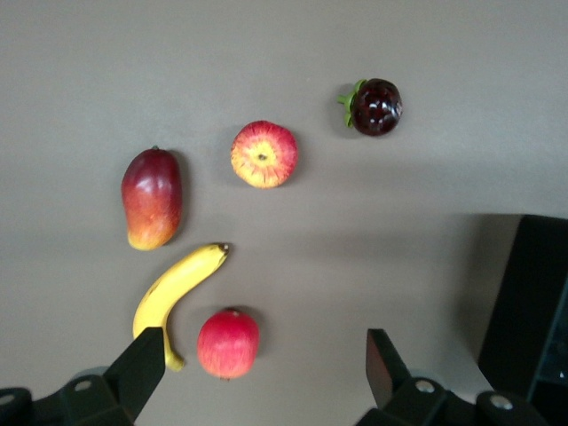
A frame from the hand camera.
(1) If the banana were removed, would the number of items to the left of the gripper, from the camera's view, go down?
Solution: yes
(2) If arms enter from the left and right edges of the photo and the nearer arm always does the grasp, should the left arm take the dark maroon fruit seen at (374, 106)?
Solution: no
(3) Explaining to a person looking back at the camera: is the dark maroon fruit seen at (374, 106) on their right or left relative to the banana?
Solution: left
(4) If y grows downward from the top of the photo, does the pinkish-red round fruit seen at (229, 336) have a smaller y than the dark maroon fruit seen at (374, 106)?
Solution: no
